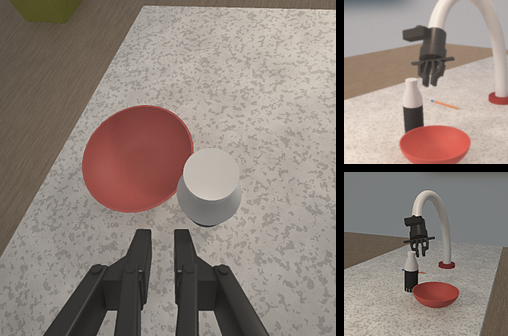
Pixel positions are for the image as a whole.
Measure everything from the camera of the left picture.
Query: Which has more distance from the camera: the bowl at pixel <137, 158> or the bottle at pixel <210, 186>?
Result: the bowl
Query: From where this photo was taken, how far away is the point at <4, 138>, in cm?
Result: roughly 130.8 cm
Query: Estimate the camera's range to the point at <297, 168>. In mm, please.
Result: roughly 241 mm
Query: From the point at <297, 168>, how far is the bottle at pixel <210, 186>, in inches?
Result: roughly 8.5 in
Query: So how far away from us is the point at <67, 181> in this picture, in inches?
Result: roughly 11.9 in
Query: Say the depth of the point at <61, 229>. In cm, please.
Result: roughly 27.5 cm
